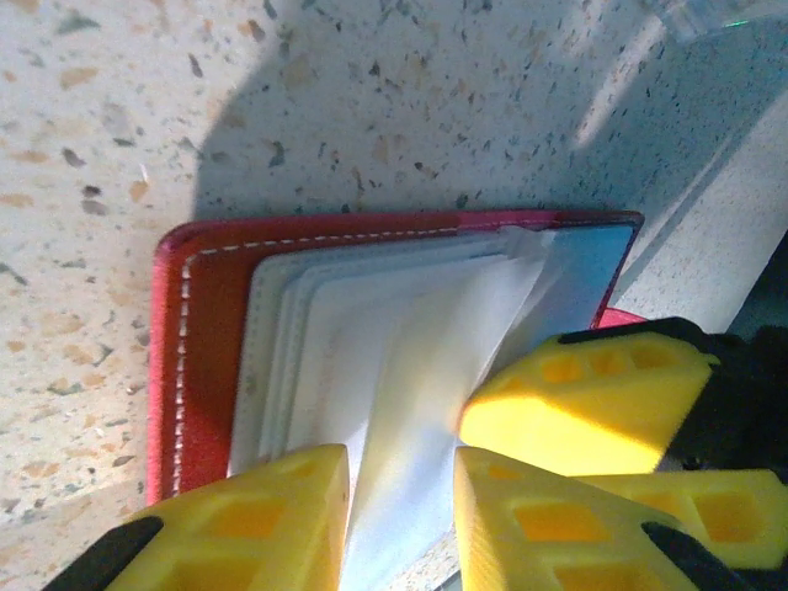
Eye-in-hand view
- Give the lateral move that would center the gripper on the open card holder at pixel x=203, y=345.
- 2.7 centimetres left.
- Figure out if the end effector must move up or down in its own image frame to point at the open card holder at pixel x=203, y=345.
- Up.
